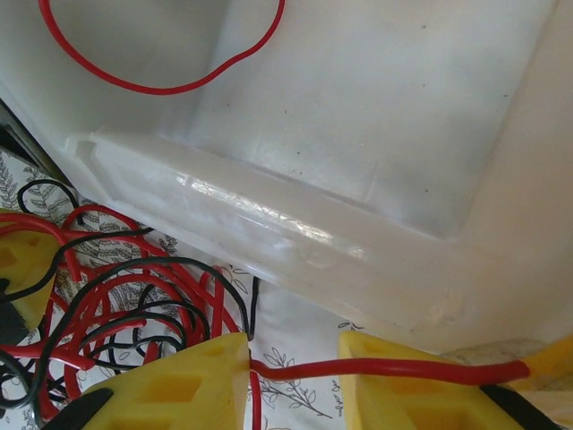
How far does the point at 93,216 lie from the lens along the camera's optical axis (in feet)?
0.497

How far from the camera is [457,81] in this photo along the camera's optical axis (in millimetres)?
101

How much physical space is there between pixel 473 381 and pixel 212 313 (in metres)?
0.093

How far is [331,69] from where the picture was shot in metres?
0.113

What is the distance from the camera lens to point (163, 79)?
0.118m

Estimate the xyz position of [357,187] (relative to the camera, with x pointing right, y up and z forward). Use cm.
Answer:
(2.2, 0.9, 11.2)

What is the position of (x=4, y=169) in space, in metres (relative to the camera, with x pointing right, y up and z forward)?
(-0.140, 0.022, 0.170)

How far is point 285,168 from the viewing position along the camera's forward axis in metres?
0.120

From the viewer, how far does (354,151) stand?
11.2cm

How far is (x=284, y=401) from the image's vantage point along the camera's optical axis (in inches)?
4.89

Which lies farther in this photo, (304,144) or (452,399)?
(304,144)

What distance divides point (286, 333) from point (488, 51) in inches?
4.27

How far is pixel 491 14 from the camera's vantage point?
0.098 meters

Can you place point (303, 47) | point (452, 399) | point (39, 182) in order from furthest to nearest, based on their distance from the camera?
point (39, 182) → point (303, 47) → point (452, 399)

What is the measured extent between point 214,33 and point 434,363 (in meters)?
0.122

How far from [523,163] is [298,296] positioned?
0.078 meters

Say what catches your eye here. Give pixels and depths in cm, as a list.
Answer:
- white plastic tray (358, 134): 11.1 cm

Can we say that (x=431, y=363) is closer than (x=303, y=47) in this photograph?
Yes
